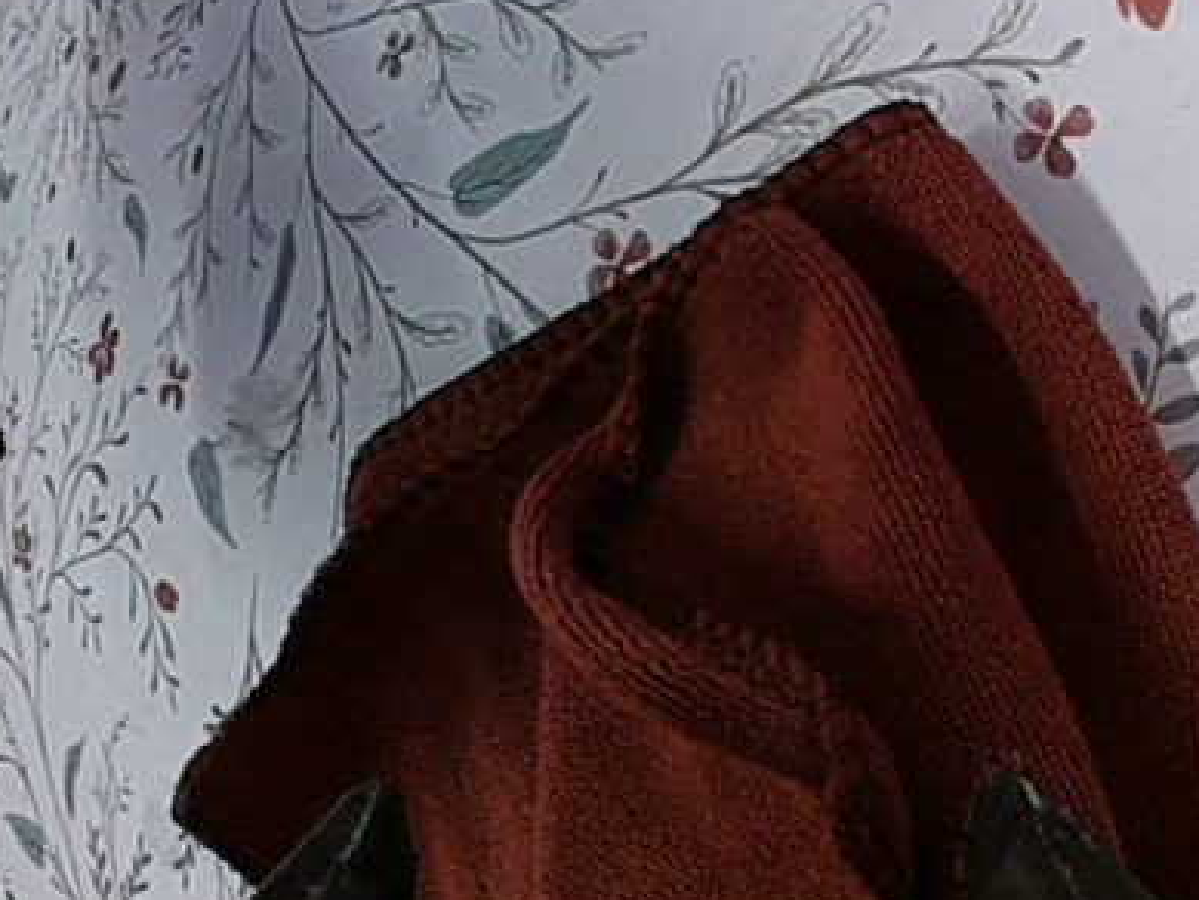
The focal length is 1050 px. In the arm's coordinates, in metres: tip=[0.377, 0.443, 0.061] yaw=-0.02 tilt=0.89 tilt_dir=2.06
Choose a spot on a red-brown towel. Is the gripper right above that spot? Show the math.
Red-brown towel: pixel (812, 534)
Spot straight below the gripper: (791, 796)
Offset right in the picture ~ 0.001 m
Offset up in the picture ~ 0.031 m
Picture right, in the arm's axes = (cos(yaw), sin(yaw)) = (cos(-0.02), sin(-0.02)) = (1.000, -0.020)
Picture up, in the arm's axes = (-sin(yaw), cos(yaw)) = (0.020, 1.000)
Move = offset right * picture right + offset up * picture up = 0.001 * (1.000, -0.020) + 0.031 * (0.020, 1.000) = (0.002, 0.031) m
Target = tip + move = (0.377, 0.443) + (0.002, 0.031) = (0.379, 0.474) m
Distance to move = sqrt(0.002**2 + 0.031**2) = 0.031 m
Lined up (within 0.02 m)? 0.031 >= 0.02, so no
